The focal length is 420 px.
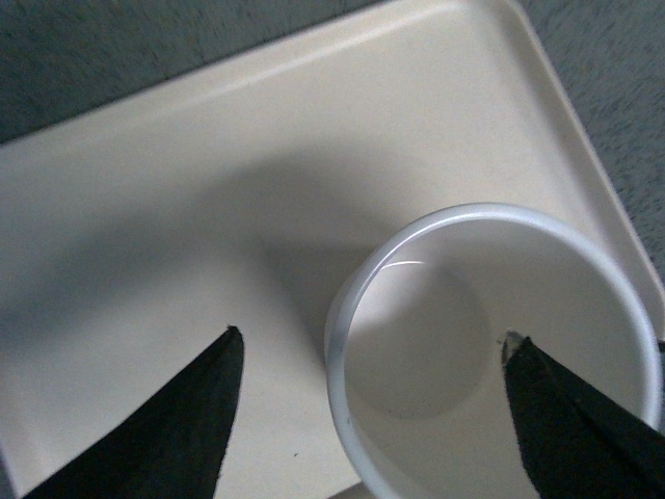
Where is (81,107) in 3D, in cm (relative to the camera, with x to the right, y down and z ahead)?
(-11.9, -7.0, 19.5)

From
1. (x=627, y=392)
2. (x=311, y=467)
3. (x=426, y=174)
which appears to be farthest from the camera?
(x=426, y=174)

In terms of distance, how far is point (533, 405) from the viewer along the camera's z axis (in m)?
0.086

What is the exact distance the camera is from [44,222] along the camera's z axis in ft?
0.616

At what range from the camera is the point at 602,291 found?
121mm

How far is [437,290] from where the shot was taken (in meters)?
0.194

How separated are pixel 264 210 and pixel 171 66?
0.276 ft

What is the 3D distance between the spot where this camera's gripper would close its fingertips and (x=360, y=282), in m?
0.018

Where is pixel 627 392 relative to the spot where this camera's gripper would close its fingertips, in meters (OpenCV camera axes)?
(0.078, 0.019, 0.019)

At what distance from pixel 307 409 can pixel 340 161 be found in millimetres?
117

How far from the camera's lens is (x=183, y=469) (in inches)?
2.78

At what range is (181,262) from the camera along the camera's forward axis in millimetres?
191

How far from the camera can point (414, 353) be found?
188 mm

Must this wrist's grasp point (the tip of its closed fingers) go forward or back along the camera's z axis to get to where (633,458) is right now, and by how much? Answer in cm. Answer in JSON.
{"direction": "back", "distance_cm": 3.9}

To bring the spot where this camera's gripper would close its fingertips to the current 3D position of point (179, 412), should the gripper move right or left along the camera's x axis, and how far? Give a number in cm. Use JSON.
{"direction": "left", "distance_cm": 3.5}

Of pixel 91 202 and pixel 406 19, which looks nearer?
pixel 91 202

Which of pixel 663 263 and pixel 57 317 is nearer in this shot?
pixel 57 317

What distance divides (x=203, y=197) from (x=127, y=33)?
3.57 inches

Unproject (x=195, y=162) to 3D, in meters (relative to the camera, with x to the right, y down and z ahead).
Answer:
(-0.065, -0.044, 0.197)

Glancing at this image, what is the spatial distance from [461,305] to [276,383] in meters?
0.092

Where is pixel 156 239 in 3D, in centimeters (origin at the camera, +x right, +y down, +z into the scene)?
(-8.1, -0.7, 19.1)

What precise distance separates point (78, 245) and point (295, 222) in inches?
3.92

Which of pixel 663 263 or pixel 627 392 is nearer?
pixel 627 392

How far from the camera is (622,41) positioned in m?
0.228

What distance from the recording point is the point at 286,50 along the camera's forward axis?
8.21 inches

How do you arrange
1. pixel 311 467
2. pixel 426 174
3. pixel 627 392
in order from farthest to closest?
pixel 426 174
pixel 311 467
pixel 627 392

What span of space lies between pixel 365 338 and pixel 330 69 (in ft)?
0.444
